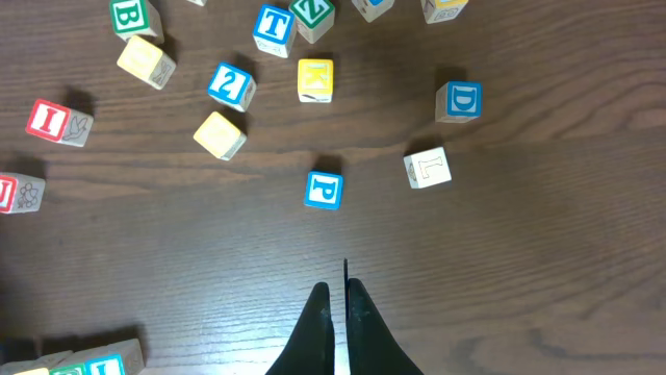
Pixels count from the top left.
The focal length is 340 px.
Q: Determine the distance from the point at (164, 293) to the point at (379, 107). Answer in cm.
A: About 26.9 centimeters
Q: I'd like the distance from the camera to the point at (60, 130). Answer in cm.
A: About 28.4 centimeters
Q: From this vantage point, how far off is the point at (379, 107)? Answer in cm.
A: About 32.7 centimeters
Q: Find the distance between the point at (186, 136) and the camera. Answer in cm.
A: About 31.9 centimeters
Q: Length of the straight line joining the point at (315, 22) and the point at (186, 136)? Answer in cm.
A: About 15.8 centimeters
